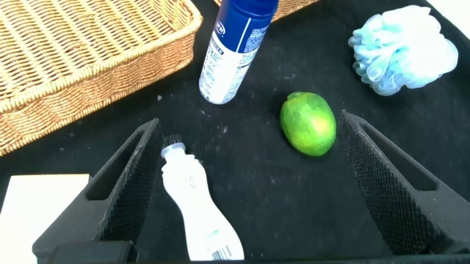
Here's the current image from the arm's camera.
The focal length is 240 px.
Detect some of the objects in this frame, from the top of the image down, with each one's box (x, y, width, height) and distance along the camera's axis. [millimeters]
- wicker basket: [0, 0, 202, 155], 270 mm
- blue and white can: [199, 0, 79, 104], 203 mm
- green lime: [280, 92, 56, 64], 273 mm
- white bottle: [162, 135, 82, 126], 214 mm

